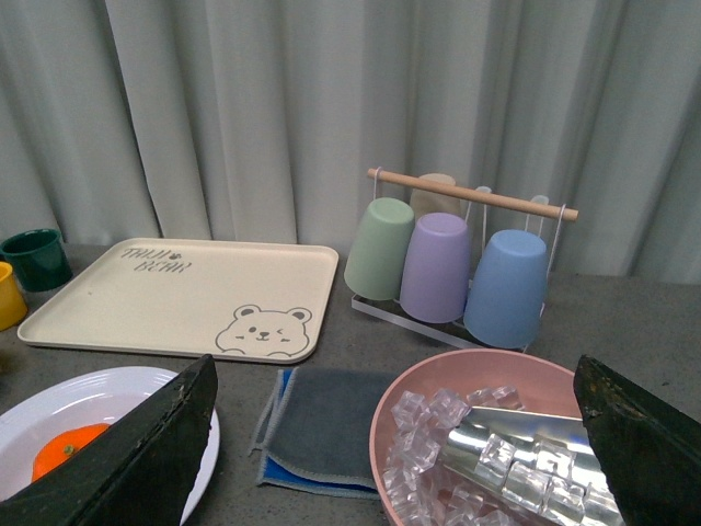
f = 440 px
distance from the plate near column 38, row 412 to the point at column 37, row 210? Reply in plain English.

Taking depth into account, the plate near column 38, row 412 and the point at column 37, row 210 are 465mm apart.

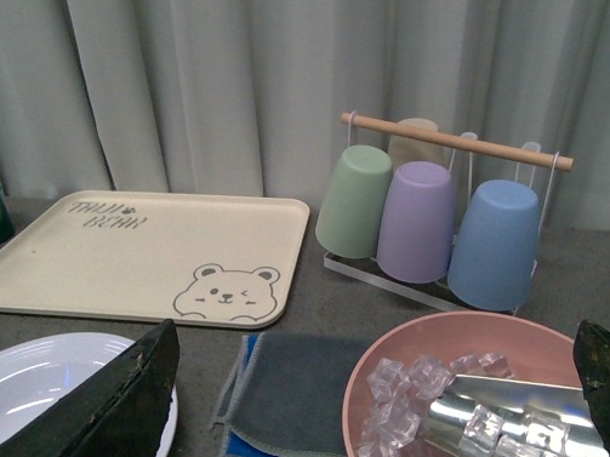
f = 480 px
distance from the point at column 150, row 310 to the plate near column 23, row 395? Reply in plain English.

Taking depth into account, the point at column 150, row 310 and the plate near column 23, row 395 are 144mm apart.

